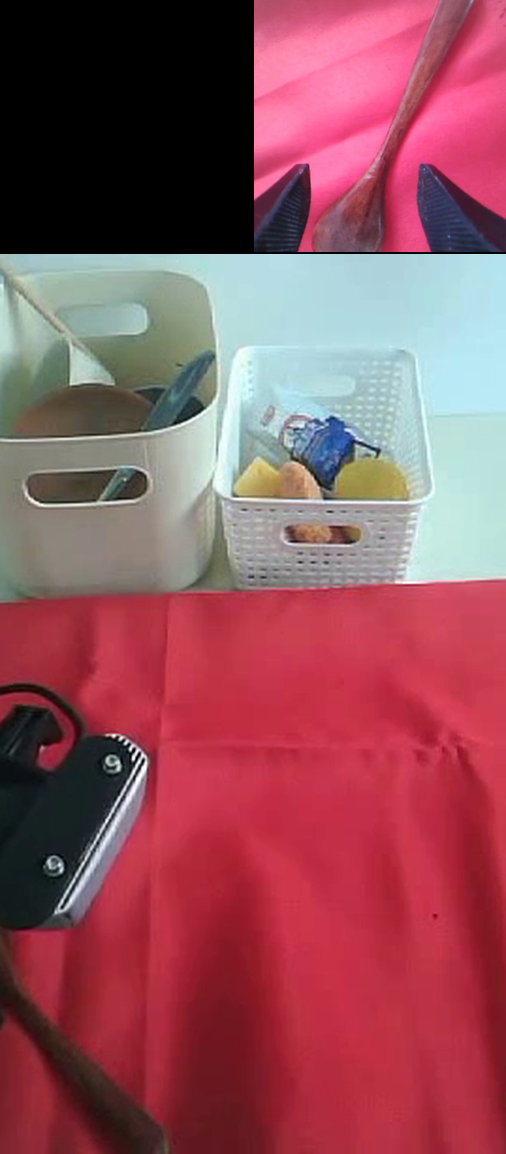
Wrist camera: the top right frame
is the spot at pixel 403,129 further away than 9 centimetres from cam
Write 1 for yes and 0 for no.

1

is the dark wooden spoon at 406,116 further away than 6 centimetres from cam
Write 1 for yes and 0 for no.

1

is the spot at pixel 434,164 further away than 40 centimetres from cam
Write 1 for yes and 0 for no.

0

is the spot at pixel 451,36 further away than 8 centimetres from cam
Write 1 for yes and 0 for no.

1

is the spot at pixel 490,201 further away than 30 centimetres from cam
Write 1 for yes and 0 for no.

0

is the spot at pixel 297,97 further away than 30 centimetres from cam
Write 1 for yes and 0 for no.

0

